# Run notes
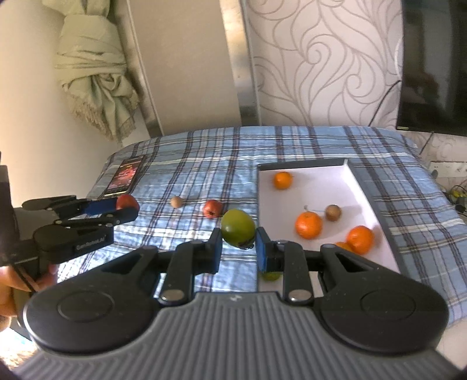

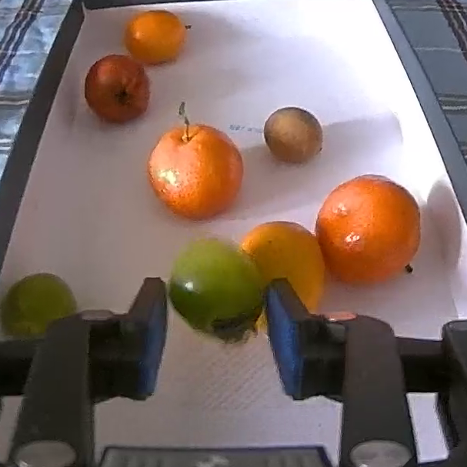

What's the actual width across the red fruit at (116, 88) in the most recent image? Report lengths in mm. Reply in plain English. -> For the red fruit at (116, 88) in the most recent image, the width is 34 mm.
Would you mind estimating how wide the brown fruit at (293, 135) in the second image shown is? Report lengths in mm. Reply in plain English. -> The breadth of the brown fruit at (293, 135) in the second image shown is about 26 mm.
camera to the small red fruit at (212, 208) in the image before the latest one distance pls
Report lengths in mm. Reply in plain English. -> Relative to the camera, the small red fruit at (212, 208) in the image before the latest one sits at a depth of 355 mm.
